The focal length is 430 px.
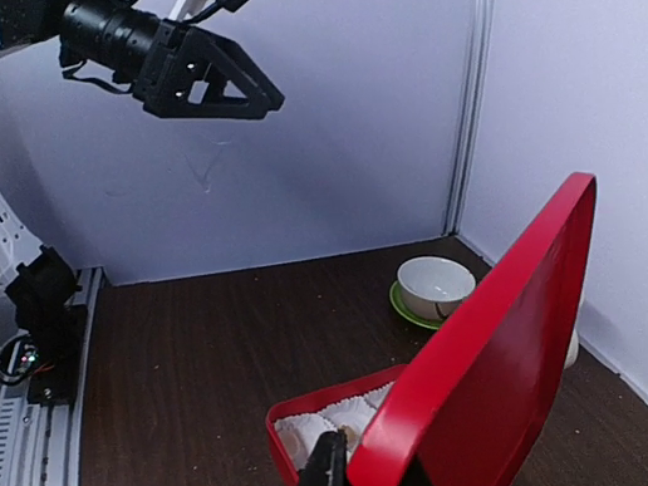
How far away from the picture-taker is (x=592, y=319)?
0.580 m

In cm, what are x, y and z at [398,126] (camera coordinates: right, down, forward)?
(14.0, -22.1, 77.7)

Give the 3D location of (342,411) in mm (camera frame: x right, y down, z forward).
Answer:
(18, 187, 450)

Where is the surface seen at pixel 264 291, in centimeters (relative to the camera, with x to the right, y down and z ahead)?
(-9.6, 7.9, 68.3)

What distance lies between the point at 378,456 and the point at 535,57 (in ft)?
2.428

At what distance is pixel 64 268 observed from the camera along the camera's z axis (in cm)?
48.0

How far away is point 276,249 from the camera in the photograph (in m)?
0.817

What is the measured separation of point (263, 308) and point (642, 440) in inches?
22.71

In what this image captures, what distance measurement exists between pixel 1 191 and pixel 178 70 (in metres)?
0.553

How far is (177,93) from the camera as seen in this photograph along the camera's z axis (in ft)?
0.905

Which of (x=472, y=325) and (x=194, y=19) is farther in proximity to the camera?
(x=194, y=19)

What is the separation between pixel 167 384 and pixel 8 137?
0.471m

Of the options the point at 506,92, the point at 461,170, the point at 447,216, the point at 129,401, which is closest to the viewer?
the point at 129,401

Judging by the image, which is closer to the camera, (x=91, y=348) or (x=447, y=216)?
(x=91, y=348)

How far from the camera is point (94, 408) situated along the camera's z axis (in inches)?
17.71

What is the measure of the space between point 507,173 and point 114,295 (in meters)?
0.732

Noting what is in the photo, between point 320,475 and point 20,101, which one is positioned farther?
point 20,101

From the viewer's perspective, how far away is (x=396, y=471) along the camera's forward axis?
69 millimetres

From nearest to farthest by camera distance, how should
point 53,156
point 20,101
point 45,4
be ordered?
1. point 45,4
2. point 20,101
3. point 53,156

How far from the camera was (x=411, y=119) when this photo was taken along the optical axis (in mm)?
781

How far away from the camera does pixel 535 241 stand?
118 millimetres

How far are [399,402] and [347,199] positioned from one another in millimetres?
751

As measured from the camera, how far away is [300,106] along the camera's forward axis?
0.694 meters
